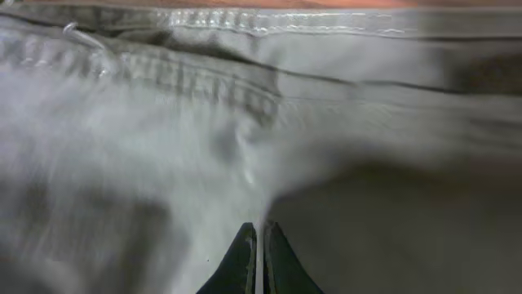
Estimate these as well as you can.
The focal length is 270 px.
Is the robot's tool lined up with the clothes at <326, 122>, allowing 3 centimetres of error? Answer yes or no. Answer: No
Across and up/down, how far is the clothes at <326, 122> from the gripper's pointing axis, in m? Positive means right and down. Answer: [0.032, -0.029]
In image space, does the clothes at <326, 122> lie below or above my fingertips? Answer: Above
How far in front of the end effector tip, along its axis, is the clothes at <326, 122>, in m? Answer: 0.048
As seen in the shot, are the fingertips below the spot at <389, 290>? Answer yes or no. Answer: No
